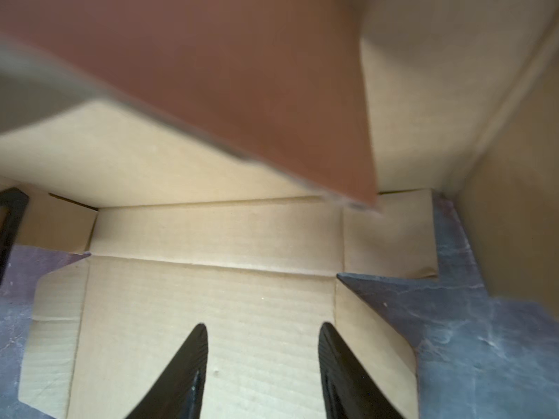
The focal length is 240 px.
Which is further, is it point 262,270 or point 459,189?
point 262,270

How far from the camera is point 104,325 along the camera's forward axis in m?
0.224

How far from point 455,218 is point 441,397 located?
8.8cm

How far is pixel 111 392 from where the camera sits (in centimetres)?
20.8

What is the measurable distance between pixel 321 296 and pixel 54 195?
0.889 feet

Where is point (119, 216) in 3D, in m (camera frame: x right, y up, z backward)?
(-0.174, -0.007, -0.241)

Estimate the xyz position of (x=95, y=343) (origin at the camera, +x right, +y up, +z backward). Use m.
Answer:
(-0.186, -0.126, -0.225)

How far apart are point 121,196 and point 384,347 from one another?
0.231 m

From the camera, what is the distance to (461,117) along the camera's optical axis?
87 mm

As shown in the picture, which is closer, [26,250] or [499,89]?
[499,89]

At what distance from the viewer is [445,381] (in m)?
0.132

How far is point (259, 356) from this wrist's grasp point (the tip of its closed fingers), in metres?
0.083

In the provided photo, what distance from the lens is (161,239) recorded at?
213mm

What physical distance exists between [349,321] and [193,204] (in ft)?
0.489

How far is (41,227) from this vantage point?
0.694 feet

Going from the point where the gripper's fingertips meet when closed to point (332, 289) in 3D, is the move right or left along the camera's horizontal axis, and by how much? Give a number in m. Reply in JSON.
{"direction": "right", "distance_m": 0.043}

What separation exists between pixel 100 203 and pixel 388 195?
0.269 meters

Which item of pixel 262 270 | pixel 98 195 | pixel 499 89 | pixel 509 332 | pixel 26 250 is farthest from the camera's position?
pixel 26 250

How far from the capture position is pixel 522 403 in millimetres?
122

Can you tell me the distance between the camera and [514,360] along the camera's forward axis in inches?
4.91

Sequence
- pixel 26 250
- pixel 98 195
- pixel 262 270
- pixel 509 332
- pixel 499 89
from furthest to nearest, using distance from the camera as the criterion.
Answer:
pixel 26 250, pixel 98 195, pixel 262 270, pixel 509 332, pixel 499 89

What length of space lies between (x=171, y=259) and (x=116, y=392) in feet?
0.412

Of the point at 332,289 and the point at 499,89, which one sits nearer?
the point at 499,89

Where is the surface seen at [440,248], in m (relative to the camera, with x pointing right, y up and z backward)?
(0.089, -0.020, -0.141)

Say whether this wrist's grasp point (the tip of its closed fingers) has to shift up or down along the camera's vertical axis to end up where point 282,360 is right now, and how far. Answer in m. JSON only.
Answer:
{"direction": "down", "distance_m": 0.045}

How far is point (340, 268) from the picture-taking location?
157mm

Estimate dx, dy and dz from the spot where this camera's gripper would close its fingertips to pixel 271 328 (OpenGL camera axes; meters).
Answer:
(0.004, -0.028, -0.069)
